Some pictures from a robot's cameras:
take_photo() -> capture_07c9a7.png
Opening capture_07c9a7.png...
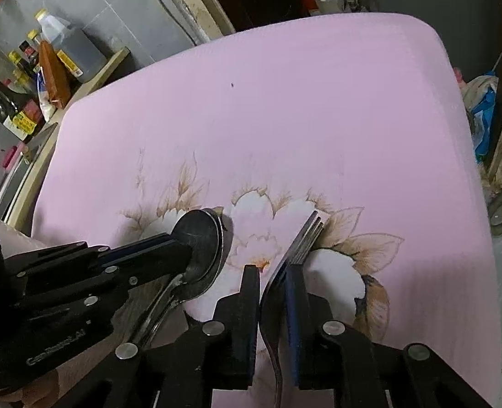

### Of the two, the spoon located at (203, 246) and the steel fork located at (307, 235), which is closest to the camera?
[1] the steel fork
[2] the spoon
[1] the steel fork

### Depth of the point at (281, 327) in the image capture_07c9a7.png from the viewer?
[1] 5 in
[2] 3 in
[1] 5 in

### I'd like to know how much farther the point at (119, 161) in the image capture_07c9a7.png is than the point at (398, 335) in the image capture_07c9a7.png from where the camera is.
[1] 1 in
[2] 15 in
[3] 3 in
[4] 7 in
[4] 7 in

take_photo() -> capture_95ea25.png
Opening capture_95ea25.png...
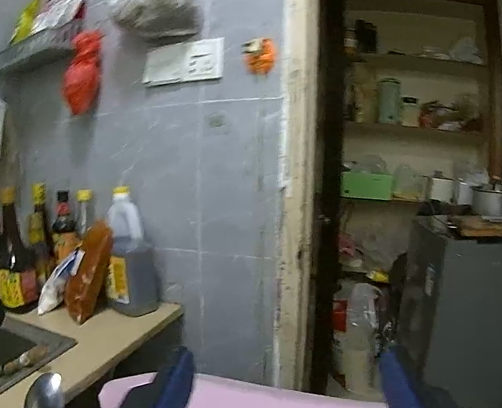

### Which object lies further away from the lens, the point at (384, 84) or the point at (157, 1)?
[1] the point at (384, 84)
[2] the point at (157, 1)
[1] the point at (384, 84)

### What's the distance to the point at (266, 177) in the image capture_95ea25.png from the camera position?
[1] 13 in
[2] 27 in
[2] 27 in

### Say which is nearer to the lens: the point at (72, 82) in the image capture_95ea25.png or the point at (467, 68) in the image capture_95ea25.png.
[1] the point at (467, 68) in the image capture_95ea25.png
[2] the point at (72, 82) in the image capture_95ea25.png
[2] the point at (72, 82) in the image capture_95ea25.png

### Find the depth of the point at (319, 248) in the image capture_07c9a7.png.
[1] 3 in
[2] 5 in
[2] 5 in

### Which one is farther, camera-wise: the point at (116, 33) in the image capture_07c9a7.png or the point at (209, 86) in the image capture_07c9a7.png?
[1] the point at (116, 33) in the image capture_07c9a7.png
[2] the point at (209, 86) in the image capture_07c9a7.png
[1] the point at (116, 33) in the image capture_07c9a7.png

